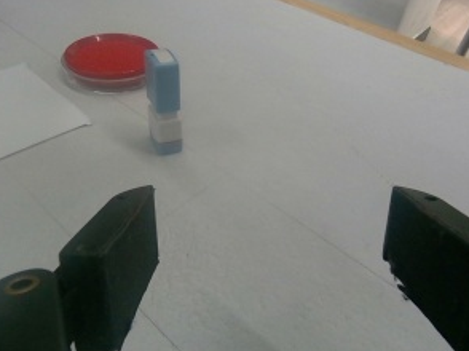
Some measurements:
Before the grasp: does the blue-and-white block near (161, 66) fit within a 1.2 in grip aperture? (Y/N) Y.
